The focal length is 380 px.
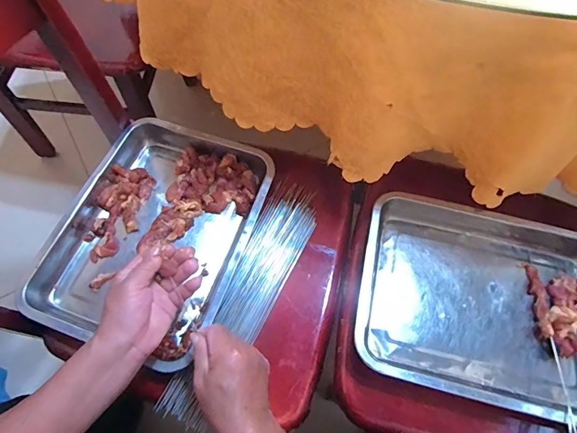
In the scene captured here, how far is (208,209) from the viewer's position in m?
0.589

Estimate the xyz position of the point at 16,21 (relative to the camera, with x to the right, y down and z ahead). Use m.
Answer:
(-0.309, -0.222, 0.427)

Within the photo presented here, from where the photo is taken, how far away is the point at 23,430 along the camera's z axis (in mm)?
349

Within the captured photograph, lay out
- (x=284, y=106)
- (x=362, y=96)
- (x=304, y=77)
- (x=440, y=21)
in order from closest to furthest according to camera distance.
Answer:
(x=440, y=21)
(x=362, y=96)
(x=304, y=77)
(x=284, y=106)

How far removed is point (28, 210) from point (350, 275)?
1.023 metres

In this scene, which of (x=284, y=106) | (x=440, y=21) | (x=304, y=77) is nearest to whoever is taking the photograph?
(x=440, y=21)

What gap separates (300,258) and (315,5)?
0.327 m

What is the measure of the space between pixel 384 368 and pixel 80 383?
333 mm

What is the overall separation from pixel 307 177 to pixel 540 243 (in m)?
0.384

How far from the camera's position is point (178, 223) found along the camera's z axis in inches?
22.40

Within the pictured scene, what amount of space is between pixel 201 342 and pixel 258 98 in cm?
34.1

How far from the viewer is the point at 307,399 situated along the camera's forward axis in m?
0.492

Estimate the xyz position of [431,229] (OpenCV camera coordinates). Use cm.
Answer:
(22.1, 2.0, 59.8)

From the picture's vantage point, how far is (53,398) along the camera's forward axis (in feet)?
1.188

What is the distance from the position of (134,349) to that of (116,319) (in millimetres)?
36

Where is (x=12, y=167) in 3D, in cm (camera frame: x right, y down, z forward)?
(-79.2, -14.1, 107.7)

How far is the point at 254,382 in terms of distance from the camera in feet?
1.284

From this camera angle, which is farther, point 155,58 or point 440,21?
point 155,58

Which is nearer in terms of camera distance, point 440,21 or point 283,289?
point 440,21

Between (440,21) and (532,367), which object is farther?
(532,367)

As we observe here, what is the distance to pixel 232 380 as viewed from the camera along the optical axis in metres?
0.379

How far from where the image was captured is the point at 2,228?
1084 mm

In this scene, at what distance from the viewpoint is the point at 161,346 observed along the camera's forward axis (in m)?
0.495
